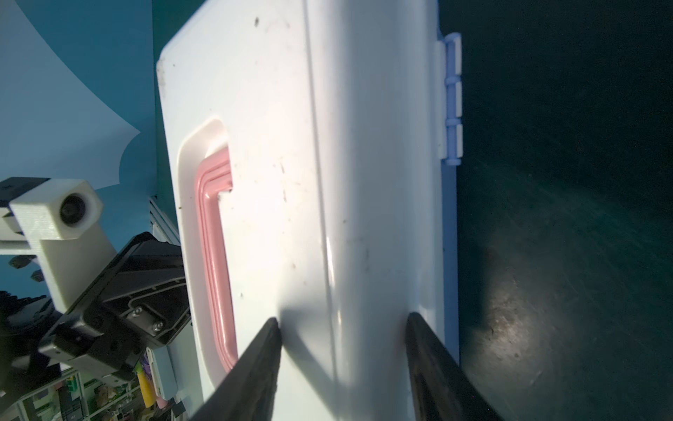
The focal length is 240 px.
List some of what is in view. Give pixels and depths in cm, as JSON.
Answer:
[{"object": "closed white plastic lid", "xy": [291, 146], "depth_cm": 7.1}]

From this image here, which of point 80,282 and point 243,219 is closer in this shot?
point 243,219

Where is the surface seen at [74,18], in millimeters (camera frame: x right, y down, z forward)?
(-457, -292, 406)

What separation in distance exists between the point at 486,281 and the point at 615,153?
0.090 meters

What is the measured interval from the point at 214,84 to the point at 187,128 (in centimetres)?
3.5

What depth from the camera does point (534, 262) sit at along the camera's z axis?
0.454 ft

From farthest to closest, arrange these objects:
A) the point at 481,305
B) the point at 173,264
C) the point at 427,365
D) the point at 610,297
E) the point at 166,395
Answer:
the point at 166,395
the point at 173,264
the point at 481,305
the point at 610,297
the point at 427,365

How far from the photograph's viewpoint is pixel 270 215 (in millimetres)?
84

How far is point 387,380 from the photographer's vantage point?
3.12 inches

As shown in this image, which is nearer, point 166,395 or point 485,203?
point 485,203

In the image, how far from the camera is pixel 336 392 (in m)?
0.078

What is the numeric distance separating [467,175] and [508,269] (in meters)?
0.061

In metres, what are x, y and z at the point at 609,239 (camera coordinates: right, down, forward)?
(0.137, 0.019, 0.118)

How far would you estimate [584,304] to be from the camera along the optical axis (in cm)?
12.7

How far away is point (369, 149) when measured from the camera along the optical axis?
6.8 centimetres

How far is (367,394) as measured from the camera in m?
0.076

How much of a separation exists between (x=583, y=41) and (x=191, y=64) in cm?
18.6

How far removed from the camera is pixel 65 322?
5.79 inches
